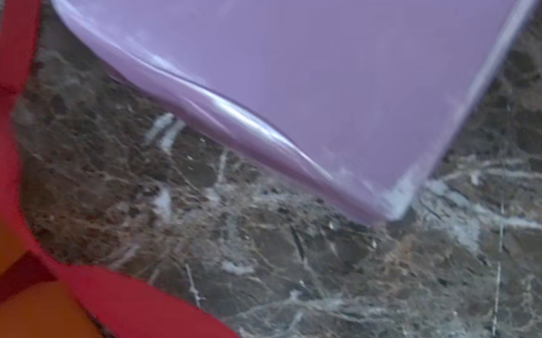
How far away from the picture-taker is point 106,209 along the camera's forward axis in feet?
0.703

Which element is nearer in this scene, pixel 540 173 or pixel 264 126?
pixel 264 126

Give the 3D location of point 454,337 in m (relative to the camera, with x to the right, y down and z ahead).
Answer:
(0.087, 0.075, 0.203)

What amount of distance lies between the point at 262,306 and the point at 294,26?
0.127 metres

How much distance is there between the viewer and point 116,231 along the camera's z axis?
0.214 metres

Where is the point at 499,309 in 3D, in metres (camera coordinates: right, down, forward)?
(0.108, 0.062, 0.202)

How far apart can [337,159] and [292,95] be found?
22 millimetres

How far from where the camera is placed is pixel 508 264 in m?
0.203

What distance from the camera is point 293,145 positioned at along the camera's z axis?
13.2cm

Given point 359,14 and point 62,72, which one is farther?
point 62,72

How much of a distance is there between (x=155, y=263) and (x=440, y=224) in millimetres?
139

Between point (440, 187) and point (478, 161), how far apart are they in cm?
2.0

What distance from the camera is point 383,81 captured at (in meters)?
0.132

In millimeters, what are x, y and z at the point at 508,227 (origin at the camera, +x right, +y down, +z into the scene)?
(111, 26, 204)

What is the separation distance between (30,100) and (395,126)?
0.181 metres

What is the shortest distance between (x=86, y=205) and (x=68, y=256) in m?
0.026

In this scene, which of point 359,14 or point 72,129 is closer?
point 359,14

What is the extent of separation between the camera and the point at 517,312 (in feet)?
0.663

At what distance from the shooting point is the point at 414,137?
13.0cm

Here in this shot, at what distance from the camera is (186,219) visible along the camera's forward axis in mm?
212

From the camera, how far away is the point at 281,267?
20.9 centimetres
